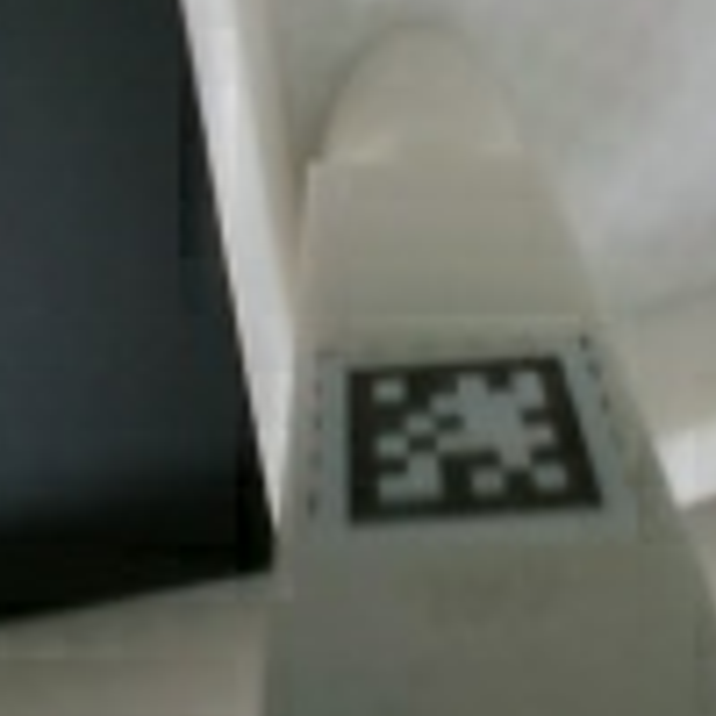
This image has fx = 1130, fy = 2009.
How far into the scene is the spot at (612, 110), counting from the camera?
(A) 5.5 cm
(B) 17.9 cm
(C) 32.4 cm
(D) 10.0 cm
(B) 17.9 cm

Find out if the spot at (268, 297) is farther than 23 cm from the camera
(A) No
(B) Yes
(A) No

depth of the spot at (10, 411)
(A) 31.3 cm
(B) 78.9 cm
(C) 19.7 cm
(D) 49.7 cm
(C) 19.7 cm

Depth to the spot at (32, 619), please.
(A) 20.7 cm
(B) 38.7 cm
(A) 20.7 cm

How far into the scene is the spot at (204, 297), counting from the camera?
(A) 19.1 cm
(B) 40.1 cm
(A) 19.1 cm

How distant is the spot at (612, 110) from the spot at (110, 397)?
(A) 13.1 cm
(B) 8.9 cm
(B) 8.9 cm

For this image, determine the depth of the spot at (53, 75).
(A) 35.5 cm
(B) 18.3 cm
(B) 18.3 cm

